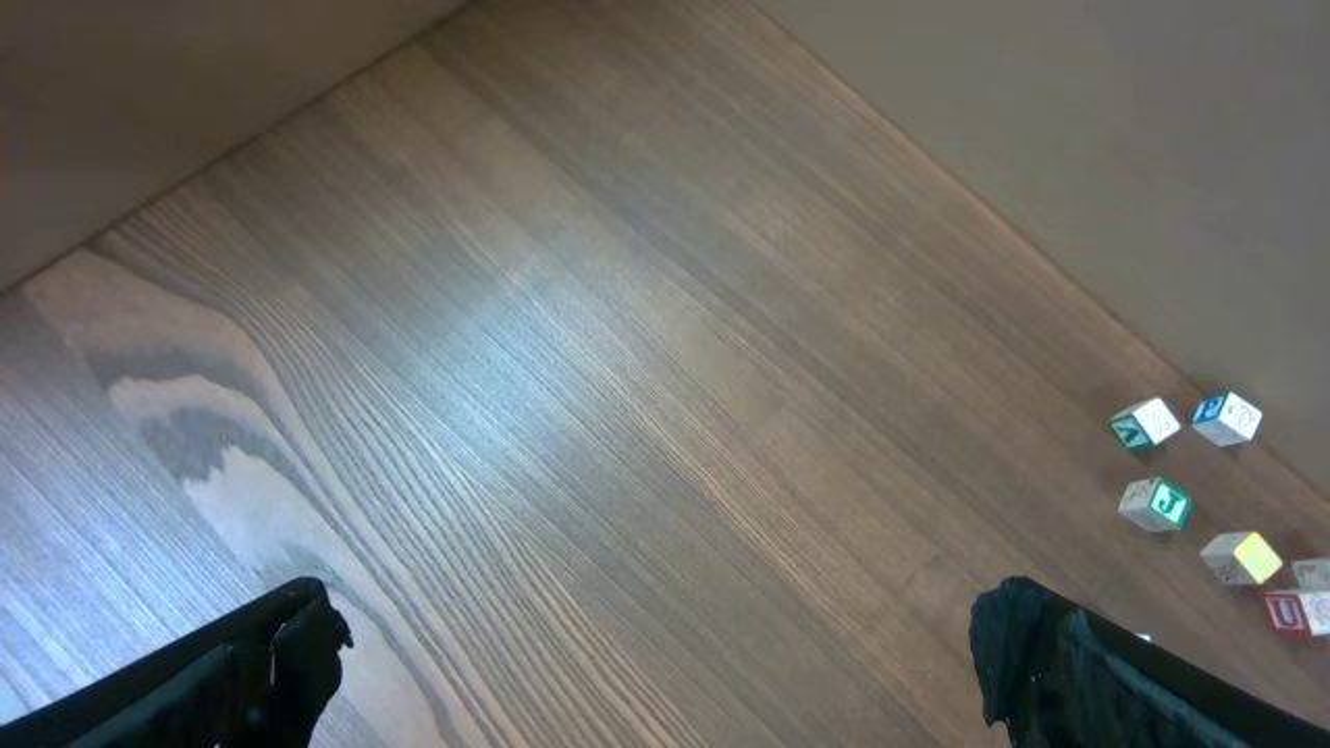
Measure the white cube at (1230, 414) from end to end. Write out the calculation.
Actual size ~ 4.3 cm
Edges: (1212, 442), (1242, 397)
Size in the image = sqrt((1242 - 1212)**2 + (442 - 397)**2) = 54 px
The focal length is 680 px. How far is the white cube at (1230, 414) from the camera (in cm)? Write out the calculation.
Distance from the camera = focal length * actual size / size in the image = 680 * 4.3 / 54 = 54.1 cm
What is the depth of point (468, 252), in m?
0.56
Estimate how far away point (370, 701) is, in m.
0.45
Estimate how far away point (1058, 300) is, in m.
0.60
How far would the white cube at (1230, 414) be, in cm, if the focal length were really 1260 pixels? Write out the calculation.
Distance from the camera = focal length * actual size / size in the image = 1260 * 4.3 / 54 = 100.3 cm
